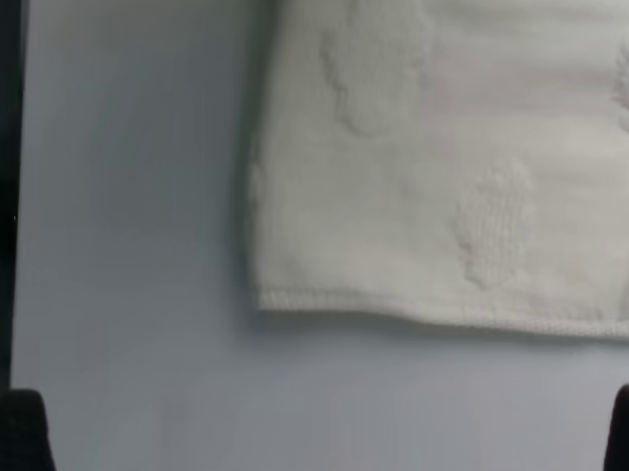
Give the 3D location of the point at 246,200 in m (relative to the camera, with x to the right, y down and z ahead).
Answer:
(-0.021, -0.011, 0.224)

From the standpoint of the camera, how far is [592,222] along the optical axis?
8.61 inches

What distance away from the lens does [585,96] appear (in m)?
0.215

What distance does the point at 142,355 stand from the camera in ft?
0.761

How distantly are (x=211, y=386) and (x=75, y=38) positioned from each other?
0.116 m

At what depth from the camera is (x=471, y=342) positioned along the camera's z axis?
227 millimetres

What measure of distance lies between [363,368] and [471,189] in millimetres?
65

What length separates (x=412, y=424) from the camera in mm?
231

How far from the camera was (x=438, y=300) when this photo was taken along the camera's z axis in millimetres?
221

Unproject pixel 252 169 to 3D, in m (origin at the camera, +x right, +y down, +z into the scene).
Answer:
(-0.019, -0.020, 0.221)

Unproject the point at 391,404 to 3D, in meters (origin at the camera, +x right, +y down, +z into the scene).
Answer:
(0.025, 0.054, 0.230)

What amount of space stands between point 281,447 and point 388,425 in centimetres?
3.5

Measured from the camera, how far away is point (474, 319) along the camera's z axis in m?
0.222

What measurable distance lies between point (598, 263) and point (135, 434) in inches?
6.12

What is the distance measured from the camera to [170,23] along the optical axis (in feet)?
0.714

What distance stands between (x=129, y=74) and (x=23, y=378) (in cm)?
10.4

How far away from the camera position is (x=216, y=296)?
229 mm

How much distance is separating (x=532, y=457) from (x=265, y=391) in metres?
0.087
